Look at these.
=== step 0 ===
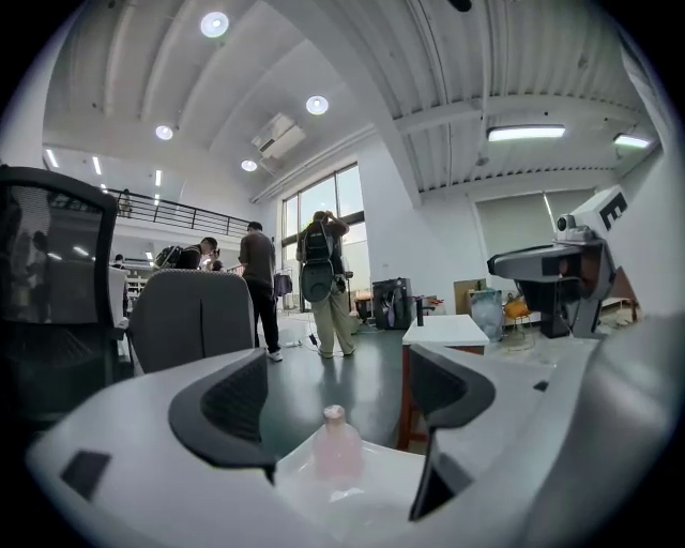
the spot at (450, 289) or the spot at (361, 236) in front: The spot at (450, 289)
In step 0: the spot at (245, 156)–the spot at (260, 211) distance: 2.33 meters
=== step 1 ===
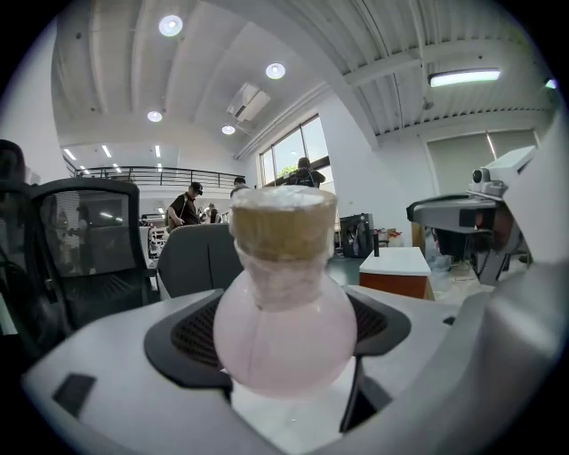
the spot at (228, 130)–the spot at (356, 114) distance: 4.88 meters
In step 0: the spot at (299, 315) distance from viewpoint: 4.77 meters
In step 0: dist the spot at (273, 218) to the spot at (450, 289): 6.27 meters
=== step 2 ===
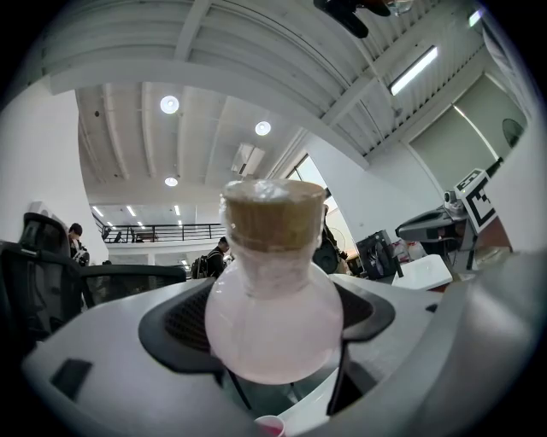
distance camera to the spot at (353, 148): 2.16 meters
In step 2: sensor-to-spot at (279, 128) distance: 4.74 meters
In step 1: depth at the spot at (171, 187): 4.21 meters
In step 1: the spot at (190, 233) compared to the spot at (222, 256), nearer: The spot at (190, 233)
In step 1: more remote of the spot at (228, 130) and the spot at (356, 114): The spot at (228, 130)
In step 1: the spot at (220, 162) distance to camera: 5.81 meters
